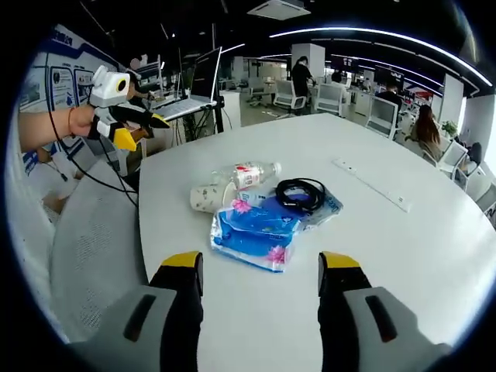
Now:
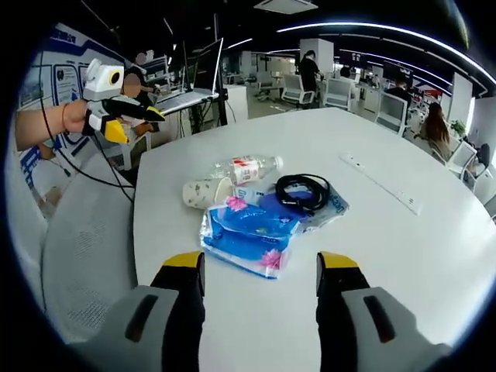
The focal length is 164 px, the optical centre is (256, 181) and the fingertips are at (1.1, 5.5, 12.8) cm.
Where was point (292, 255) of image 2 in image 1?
[295, 250]
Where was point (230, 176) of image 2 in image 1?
[234, 181]
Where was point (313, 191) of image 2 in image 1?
[310, 194]
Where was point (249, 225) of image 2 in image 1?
[256, 225]
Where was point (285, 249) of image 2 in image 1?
[289, 245]
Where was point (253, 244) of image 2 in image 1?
[260, 242]
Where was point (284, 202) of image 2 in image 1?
[285, 204]
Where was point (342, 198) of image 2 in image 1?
[336, 199]
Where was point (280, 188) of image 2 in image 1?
[280, 192]
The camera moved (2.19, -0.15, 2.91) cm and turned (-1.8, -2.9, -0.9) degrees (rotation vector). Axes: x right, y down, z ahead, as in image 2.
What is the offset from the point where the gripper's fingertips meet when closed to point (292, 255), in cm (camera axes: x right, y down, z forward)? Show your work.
Match in image 1: (295, 250)
Lens distortion: small
Corrected for the turn = (295, 250) rotated by (1.8, 2.9, 0.9) degrees = (302, 246)
Disparity in x = 302 - 292 = 10 px
Pixels from centre = 302 - 256 = 46 px
Depth = (focal length × move right - pixels from centre × move ahead) / disparity = (164 × 2.19 - 46 × 2.91) / 10 = (359.16 - 133.86) / 10 = 225.3 / 10 = 22.5 cm
Right of the camera ≈ 5.4 cm
Down from the camera ≈ 11.2 cm
From the fingertips = (right, down, depth) - fingertips = (5.4, 11.2, 22.5) - (1.1, 5.5, 12.8) = (4.3, 5.7, 9.7) cm
Would the fingertips close on that exact spot? no
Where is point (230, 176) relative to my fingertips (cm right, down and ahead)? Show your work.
Match in image 1: (234, 181)
Lens distortion: small
Corrected for the turn = (234, 181) rotated by (1.8, 2.9, 0.9) degrees = (242, 176)
Disparity in x = 242 - 230 = 12 px
Pixels from centre = 242 - 256 = -14 px
Depth = (focal length × move right - pixels from centre × move ahead) / disparity = (164 × 2.19 - (-14) × 2.91) / 12 = (359.16 - (-40.74)) / 12 = 399.9 / 12 = 33.3 cm
Right of the camera = (x - centre x) × depth / focal length = (230 - 256) × 33.3 / 164 = -5.3 cm
Down from the camera = (y - centre y) × depth / focal length = (176 - 181) × 33.3 / 164 = -1.0 cm
From the fingertips = (right, down, depth) - fingertips = (-5.3, -1.0, 33.3) - (1.1, 5.5, 12.8) = (-6.4, -6.5, 20.5) cm
Would the fingertips close on that exact spot? no
